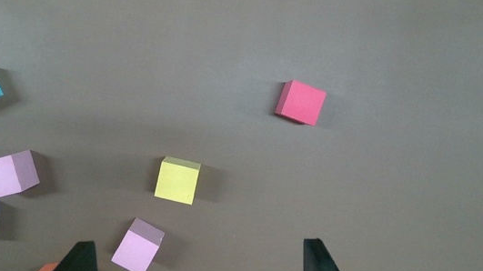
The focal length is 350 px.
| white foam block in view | No |
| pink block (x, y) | (138, 248) |
